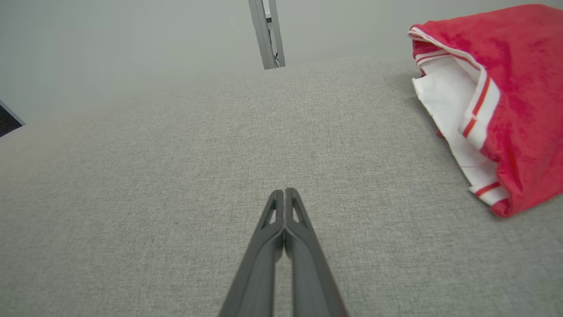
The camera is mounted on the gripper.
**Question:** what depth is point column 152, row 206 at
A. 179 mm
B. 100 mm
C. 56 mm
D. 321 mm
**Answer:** A.

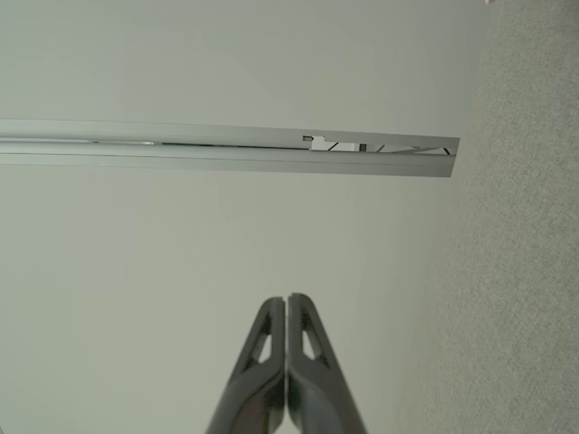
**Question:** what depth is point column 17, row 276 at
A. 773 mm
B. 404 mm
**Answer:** A.

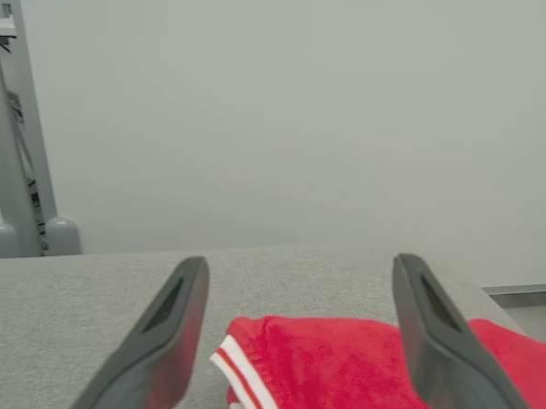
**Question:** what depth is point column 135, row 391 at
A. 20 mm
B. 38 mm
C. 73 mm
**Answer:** C.

